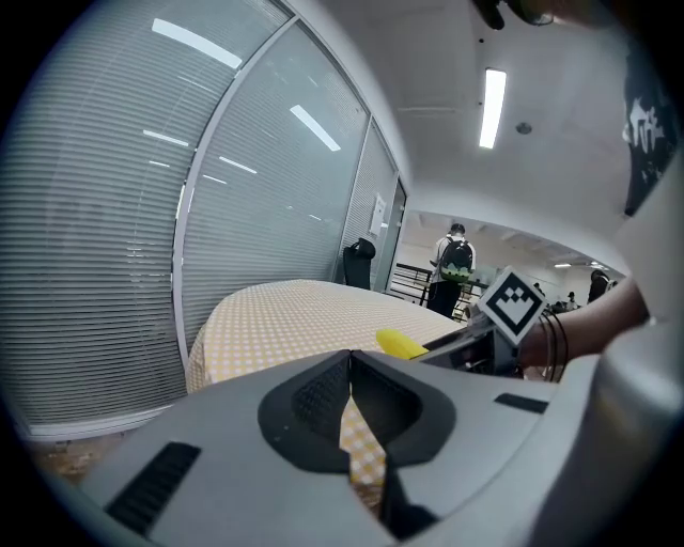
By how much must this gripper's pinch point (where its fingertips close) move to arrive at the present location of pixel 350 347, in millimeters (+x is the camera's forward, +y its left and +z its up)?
(248, -5, -122)

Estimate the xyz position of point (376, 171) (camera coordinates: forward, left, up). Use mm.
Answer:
(1567, -351, 1105)

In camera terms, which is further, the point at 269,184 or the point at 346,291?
the point at 346,291

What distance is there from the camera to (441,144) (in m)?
2.34

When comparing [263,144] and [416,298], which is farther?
[416,298]

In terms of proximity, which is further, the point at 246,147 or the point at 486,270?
the point at 486,270

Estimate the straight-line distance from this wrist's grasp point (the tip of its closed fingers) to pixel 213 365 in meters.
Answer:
0.26

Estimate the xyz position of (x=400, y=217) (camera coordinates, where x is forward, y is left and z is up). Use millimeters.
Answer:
(2952, -1085, 1082)

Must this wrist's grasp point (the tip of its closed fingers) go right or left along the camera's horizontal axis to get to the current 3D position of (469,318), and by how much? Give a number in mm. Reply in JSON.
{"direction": "right", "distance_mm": 166}

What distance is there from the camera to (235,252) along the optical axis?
0.65m

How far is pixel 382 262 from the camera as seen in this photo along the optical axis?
8.749 ft

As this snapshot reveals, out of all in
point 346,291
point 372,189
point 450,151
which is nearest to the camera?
point 346,291

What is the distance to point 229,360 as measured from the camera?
22.1 centimetres

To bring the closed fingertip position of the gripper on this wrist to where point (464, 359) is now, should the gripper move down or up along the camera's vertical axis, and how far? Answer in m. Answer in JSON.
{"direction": "down", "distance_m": 0.041}

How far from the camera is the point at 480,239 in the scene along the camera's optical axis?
3.24 m

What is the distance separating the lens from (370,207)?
5.414 feet

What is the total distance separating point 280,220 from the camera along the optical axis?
2.672 ft

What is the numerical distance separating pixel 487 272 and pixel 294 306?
4507 mm

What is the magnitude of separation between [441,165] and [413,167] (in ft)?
2.09

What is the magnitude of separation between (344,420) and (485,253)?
4660 millimetres

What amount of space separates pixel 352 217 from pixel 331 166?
1.602 feet

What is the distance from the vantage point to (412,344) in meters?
0.20

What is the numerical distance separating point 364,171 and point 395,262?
6.777 ft

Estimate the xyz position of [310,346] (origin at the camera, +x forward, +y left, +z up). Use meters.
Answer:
(0.331, 0.074, -0.162)

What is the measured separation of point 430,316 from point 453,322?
12.6 centimetres

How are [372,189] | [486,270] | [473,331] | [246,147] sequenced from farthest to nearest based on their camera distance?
[486,270] > [372,189] > [246,147] > [473,331]

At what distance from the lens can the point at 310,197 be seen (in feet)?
3.09
